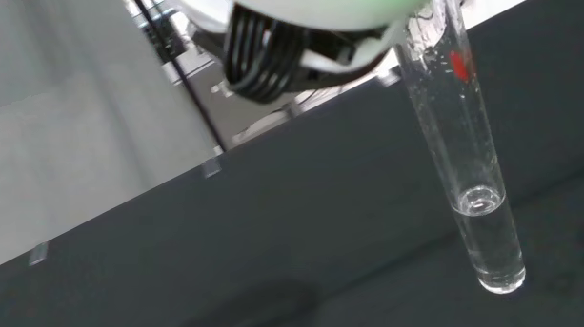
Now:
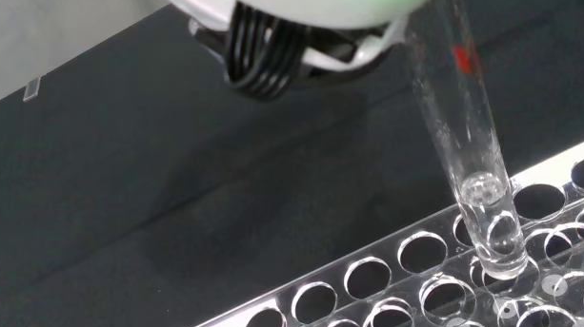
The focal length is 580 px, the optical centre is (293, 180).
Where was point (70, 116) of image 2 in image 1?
[76, 283]
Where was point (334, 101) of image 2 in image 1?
[297, 290]
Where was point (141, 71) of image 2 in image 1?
[139, 245]
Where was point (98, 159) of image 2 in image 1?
out of view
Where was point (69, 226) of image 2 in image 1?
out of view
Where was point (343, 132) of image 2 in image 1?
[302, 320]
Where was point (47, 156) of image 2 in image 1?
[55, 321]
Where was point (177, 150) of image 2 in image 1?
[169, 325]
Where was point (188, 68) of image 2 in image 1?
[179, 247]
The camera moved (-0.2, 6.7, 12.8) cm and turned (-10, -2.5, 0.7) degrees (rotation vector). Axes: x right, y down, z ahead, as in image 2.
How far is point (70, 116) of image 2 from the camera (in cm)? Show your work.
Match in image 1: (76, 283)
Lens distortion: small
With the camera's turn undone = (76, 283) rotated by (10, 2.5, -0.7) degrees = (108, 182)
Shift in y = 182 − 116 = 66 px
Pixels from centre = 182 − 180 = 2 px
Depth = (focal length × move down − pixels from centre × move ahead) ÷ shift = (580 × 6.7 − 2 × 12.8) ÷ 66 = (3886 − 25.6) ÷ 66 = 3860.4 ÷ 66 = 58.5 cm
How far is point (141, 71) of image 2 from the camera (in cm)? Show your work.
Match in image 1: (139, 245)
Lens distortion: small
With the camera's turn undone = (139, 245) rotated by (10, 2.5, -0.7) degrees = (167, 145)
Shift in y = 145 − 71 = 74 px
Pixels from centre = 145 − 180 = -35 px
Depth = (focal length × move down − pixels from centre × move ahead) ÷ shift = (580 × 6.7 − (-35) × 12.8) ÷ 74 = (3886 − (-448)) ÷ 74 = 4334 ÷ 74 = 58.6 cm
